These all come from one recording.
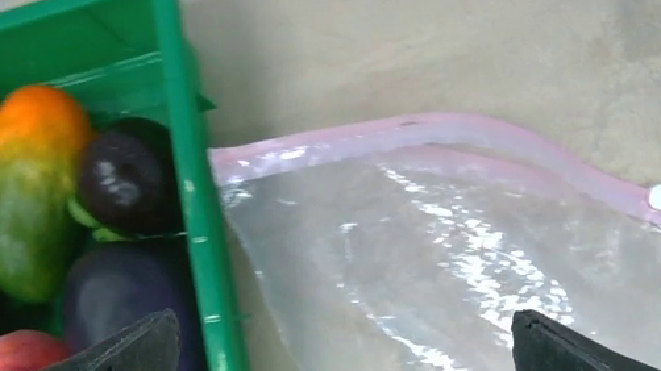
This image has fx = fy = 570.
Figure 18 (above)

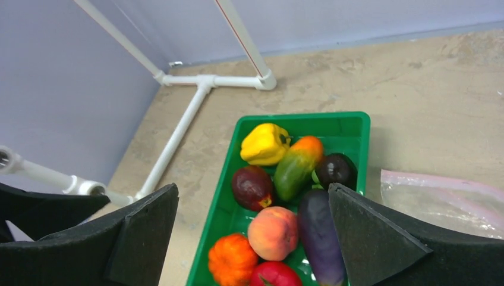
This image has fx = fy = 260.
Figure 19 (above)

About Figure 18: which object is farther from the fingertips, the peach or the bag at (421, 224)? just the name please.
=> the peach
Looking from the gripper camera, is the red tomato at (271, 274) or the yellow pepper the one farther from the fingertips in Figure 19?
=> the yellow pepper
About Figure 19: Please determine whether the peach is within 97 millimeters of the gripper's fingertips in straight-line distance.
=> no
